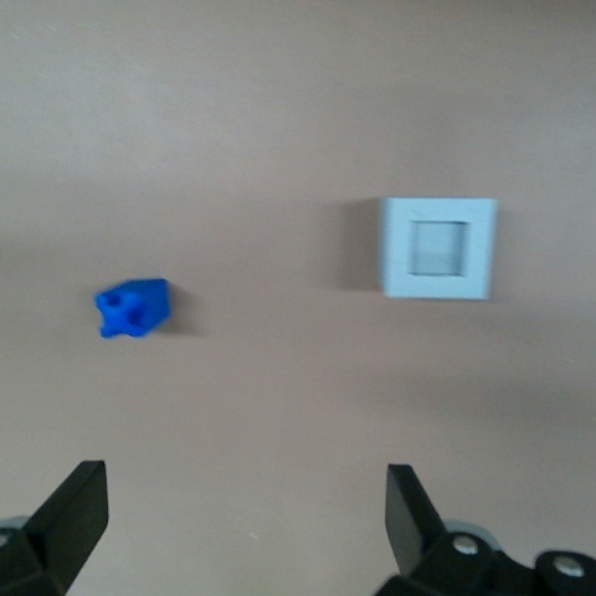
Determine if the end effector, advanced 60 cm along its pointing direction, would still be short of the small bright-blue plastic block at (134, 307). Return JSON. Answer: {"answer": false}
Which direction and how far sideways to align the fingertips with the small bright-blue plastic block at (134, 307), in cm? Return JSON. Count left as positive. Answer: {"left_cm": 13.9}
